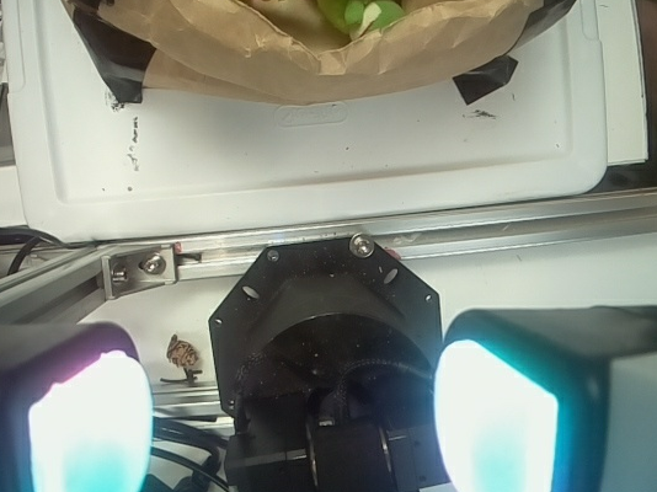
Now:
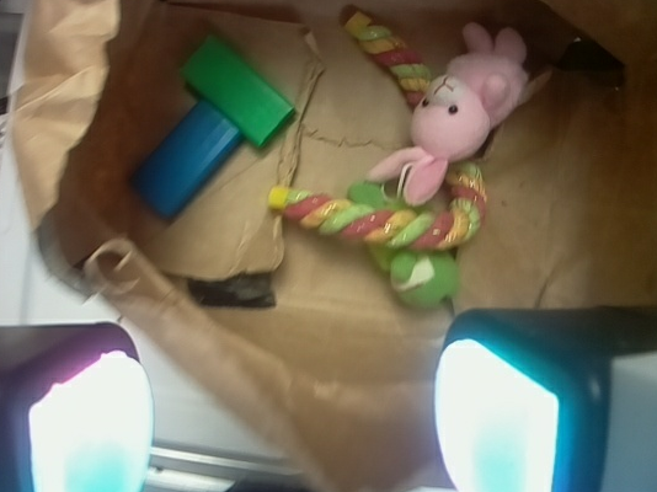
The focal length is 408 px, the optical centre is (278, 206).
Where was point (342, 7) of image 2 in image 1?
out of view
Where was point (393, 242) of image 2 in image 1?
out of view
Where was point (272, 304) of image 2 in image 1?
hidden
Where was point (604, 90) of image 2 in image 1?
out of view
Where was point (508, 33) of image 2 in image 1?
out of view
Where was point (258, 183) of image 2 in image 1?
out of view
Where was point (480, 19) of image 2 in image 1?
out of view
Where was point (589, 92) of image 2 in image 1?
out of view
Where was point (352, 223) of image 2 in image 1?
out of view
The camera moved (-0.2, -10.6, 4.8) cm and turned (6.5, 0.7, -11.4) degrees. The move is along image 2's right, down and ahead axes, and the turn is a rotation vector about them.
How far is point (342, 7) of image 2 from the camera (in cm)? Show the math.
In image 1: out of view, so can't triangulate
Depth by eye ≈ 22.8 cm
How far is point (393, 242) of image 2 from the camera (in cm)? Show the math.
In image 1: out of view, so can't triangulate
Depth by eye ≈ 18.8 cm
